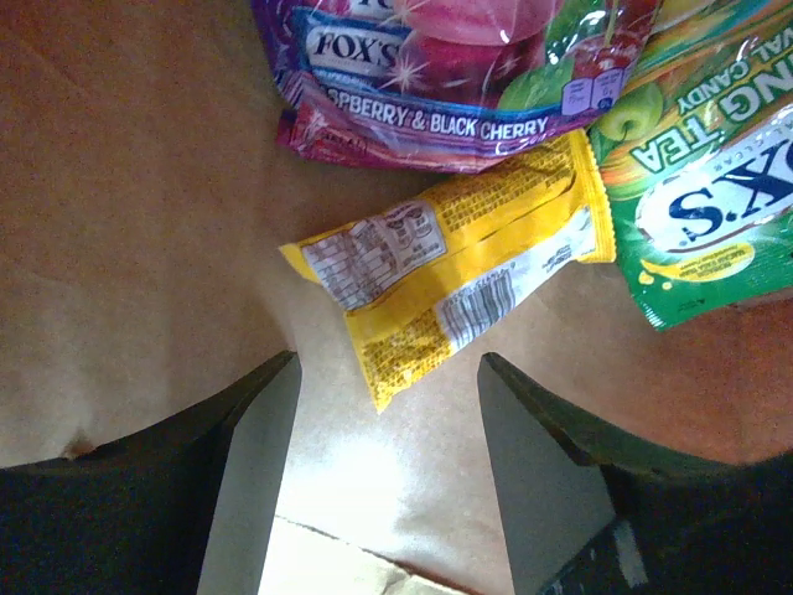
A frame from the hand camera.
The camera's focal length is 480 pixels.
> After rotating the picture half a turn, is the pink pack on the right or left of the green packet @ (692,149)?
right
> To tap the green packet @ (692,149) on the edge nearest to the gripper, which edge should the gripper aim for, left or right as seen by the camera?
left
